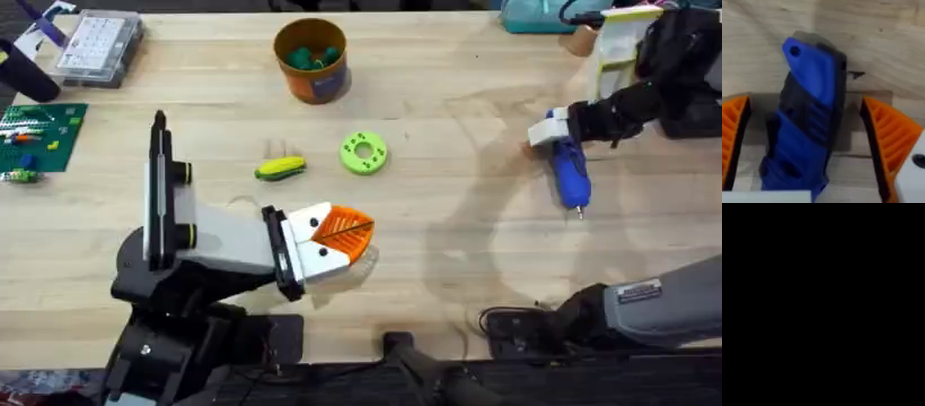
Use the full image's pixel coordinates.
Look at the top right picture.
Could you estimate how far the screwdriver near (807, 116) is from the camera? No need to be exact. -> 17 cm
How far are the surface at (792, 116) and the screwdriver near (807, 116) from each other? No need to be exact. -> 1 cm
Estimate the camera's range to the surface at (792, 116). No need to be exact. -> 17 cm
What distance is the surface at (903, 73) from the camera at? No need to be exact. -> 20 cm
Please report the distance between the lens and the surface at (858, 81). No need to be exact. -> 20 cm
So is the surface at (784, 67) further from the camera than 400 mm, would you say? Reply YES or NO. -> NO
